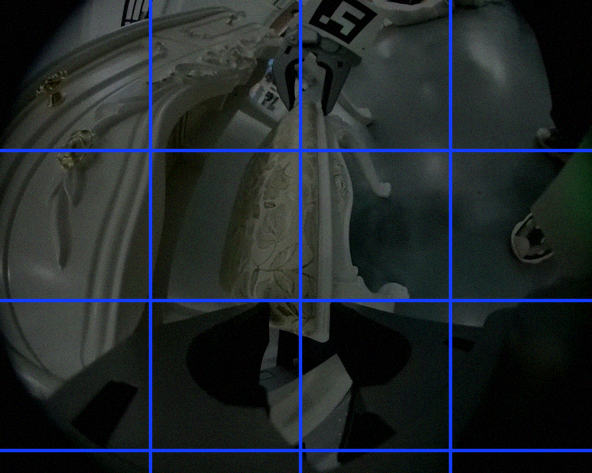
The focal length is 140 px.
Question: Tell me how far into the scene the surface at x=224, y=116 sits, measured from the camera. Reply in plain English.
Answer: The depth of the surface at x=224, y=116 is 419 mm.

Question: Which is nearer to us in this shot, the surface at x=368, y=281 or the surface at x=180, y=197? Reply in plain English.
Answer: Of the surface at x=368, y=281 and the surface at x=180, y=197, the shallower in depth is the surface at x=180, y=197.

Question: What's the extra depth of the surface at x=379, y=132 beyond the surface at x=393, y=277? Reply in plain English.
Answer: Along the optical axis, the surface at x=379, y=132 is offset behind the surface at x=393, y=277 by 149 mm.

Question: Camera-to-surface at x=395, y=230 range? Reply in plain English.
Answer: Measured from the camera, the surface at x=395, y=230 is 406 mm away.

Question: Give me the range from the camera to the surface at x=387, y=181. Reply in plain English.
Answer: The camera is separated from the surface at x=387, y=181 by 463 mm.

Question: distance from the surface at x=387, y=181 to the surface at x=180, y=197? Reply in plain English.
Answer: A straight line from the surface at x=387, y=181 to the surface at x=180, y=197 would be 714 mm long.

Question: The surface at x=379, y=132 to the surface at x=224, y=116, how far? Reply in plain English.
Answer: The distance separating the surface at x=379, y=132 and the surface at x=224, y=116 is roughly 695 mm.

